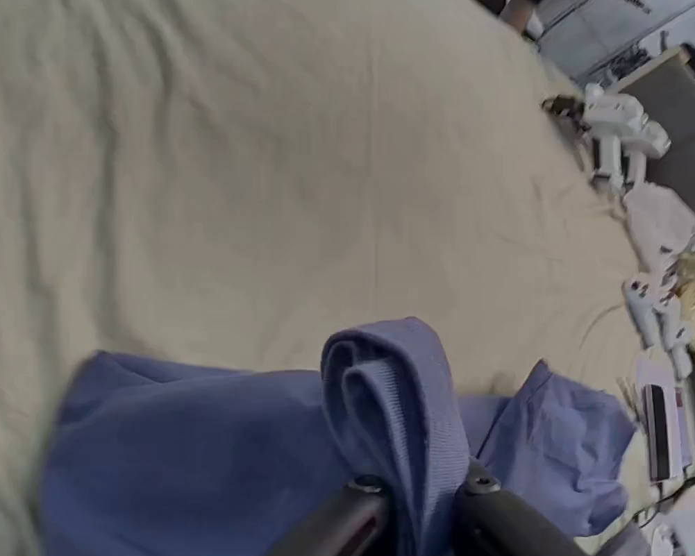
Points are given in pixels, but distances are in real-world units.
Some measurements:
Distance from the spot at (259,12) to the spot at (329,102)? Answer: 0.135 meters
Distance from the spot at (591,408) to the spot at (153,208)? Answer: 0.389 meters
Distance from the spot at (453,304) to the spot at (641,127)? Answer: 0.689 meters
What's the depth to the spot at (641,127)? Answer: 0.625 meters
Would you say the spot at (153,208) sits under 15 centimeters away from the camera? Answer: No
